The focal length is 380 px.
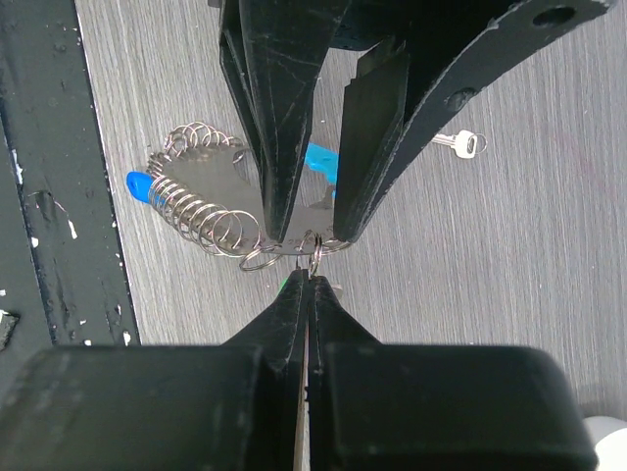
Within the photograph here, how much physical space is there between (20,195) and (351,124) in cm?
26.1

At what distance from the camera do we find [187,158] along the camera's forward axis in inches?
11.46

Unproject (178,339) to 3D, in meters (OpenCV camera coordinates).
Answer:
(-0.110, 0.084, 0.309)

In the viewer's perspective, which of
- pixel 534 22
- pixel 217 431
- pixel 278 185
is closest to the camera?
pixel 217 431

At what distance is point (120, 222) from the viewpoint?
29.3cm

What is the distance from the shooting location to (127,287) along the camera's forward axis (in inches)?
11.75

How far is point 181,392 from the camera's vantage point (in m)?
0.032

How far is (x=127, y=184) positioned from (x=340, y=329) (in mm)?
253

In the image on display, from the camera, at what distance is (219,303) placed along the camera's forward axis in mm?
313

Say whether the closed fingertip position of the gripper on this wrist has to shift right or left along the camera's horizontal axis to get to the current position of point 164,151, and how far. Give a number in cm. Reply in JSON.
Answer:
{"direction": "left", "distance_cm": 11.3}

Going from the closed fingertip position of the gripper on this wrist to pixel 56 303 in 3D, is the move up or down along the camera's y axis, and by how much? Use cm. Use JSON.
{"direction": "down", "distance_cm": 3.4}

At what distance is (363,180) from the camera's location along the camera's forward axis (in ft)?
0.453

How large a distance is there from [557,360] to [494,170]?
8.14 inches

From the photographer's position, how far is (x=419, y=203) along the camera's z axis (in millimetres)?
341

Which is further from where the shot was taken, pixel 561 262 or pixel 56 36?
pixel 561 262

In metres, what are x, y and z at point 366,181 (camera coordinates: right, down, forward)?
(0.018, -0.019, 0.137)

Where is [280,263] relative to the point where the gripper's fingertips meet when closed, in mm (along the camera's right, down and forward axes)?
(-26, 6, 172)

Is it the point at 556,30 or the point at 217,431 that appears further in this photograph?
the point at 556,30

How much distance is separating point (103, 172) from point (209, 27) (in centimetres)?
13.7

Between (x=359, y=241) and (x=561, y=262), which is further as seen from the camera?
(x=561, y=262)

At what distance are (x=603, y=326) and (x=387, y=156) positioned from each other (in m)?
0.403

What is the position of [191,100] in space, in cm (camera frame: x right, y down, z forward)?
(-9.6, -10.4, 29.5)

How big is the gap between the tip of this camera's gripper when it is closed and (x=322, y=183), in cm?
18.2

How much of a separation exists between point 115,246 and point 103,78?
12.6 centimetres

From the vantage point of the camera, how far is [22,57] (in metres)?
0.269

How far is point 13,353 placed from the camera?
0.929ft

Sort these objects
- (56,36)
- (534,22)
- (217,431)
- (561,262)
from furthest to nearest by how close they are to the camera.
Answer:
1. (561,262)
2. (56,36)
3. (534,22)
4. (217,431)
